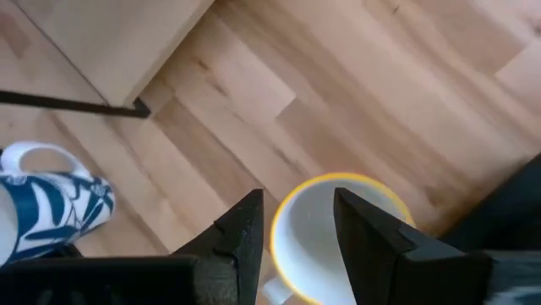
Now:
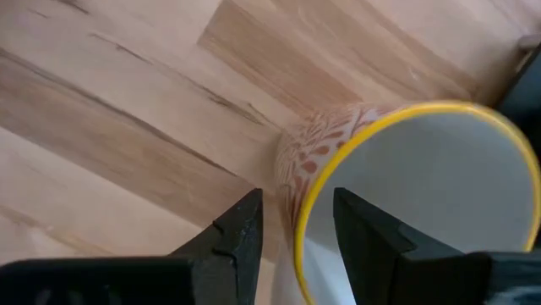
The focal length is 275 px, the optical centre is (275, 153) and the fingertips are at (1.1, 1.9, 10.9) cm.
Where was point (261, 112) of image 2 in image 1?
[303, 166]
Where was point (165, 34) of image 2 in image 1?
[259, 112]
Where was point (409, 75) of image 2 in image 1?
[416, 166]
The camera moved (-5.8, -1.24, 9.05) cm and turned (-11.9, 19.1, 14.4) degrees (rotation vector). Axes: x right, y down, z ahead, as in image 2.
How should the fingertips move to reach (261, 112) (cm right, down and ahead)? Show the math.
In image 1: (303, 166)
Lens distortion: small
With the camera's turn undone = (303, 166) rotated by (11.9, -19.1, -14.4) degrees = (205, 112)
Disparity in x = 205 - 261 = -56 px
Pixels from centre = 205 - 275 = -70 px
Depth = (focal length * move right - pixels from centre * move ahead) / disparity = (275 * (-5.8) - (-70) * 9.05) / (-56) = (-1595 - (-633.5)) / (-56) = -961.5 / (-56) = 17.2 cm
Right of the camera = (x - centre x) * depth / focal length = (261 - 275) * 17.2 / 275 = -0.9 cm
Down from the camera = (y - centre y) * depth / focal length = (112 - 153) * 17.2 / 275 = -2.6 cm
Offset = (right, down, depth) - fingertips = (-0.9, -2.6, 17.2) - (1.1, 1.9, 10.9) = (-2.0, -4.5, 6.3) cm
Would closing now pinch that exact spot? no
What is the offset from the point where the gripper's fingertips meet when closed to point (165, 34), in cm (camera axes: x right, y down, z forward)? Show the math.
In image 1: (259, 112)
Lens distortion: small
With the camera's turn undone = (259, 112) rotated by (11.9, -19.1, -14.4) degrees = (139, 63)
Disparity in y = 63 - 34 = 29 px
Pixels from centre = 63 - 153 = -90 px
Depth = (focal length * move down - pixels from centre * move ahead) / disparity = (275 * (-1.24) - (-90) * 9.05) / 29 = (-341 - (-814.5)) / 29 = 473.5 / 29 = 16.3 cm
Right of the camera = (x - centre x) * depth / focal length = (165 - 275) * 16.3 / 275 = -6.5 cm
Down from the camera = (y - centre y) * depth / focal length = (34 - 153) * 16.3 / 275 = -7.1 cm
Offset = (right, down, depth) - fingertips = (-6.5, -7.1, 16.3) - (1.1, 1.9, 10.9) = (-7.6, -9.0, 5.4) cm
Would closing now pinch that exact spot? no
